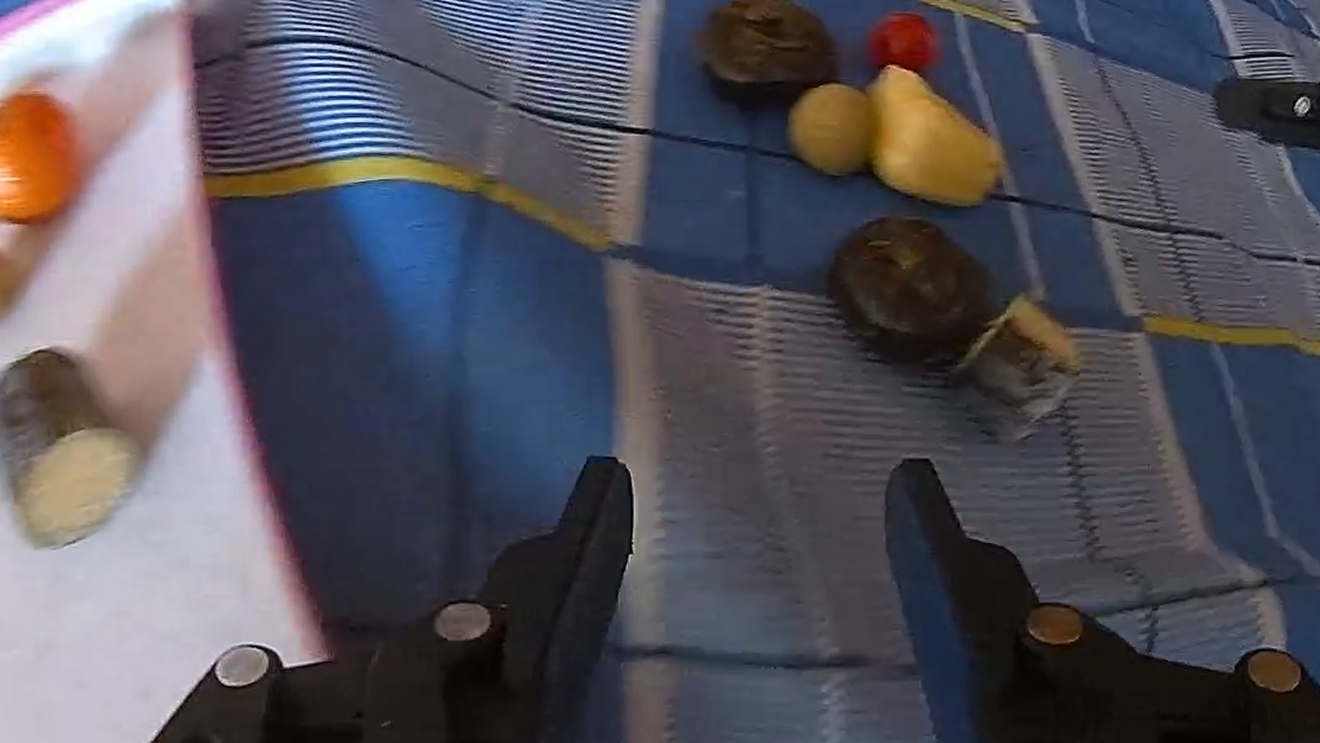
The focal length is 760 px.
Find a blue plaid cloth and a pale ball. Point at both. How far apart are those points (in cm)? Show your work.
Blue plaid cloth: at (468, 109), depth ≈ 20.5 cm
Pale ball: at (832, 127), depth ≈ 22.9 cm
Offset across the image ≈ 10.7 cm
Depth offset = 22.9 - 20.5 = 2.4 cm
Total distance = √(offset across the image² + depth offset²) = √(10.7² + 2.4²) = 11.0 cm
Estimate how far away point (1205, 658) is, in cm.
15.5
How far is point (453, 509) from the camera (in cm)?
15.2
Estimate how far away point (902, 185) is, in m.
0.237
